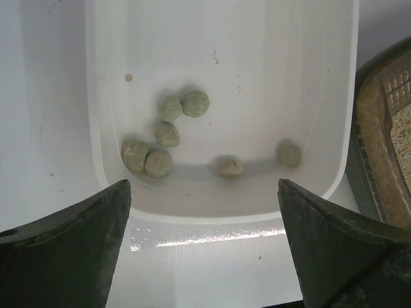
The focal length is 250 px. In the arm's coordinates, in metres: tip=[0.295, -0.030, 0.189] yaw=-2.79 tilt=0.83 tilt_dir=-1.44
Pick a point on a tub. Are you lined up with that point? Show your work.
Tub: pixel (218, 38)
Where the gripper would land if lowered straight down: (175, 160)
Gap right in the picture ~ 0.057 m
Gap up in the picture ~ 0.154 m
Picture right, in the arm's axes = (cos(yaw), sin(yaw)) = (cos(-2.79), sin(-2.79)) = (-0.939, -0.344)
Picture up, in the arm's axes = (-sin(yaw), cos(yaw)) = (0.344, -0.939)
Move = gap right * picture right + gap up * picture up = 0.057 * (-0.939, -0.344) + 0.154 * (0.344, -0.939) = (-0.001, -0.164) m
Target = tip + move = (0.295, -0.030) + (-0.001, -0.164) = (0.294, -0.194) m
Distance to move = sqrt((-0.001)**2 + (-0.164)**2) = 0.164 m
Lined up (within 0.02 m)? 0.164 >= 0.02, so no
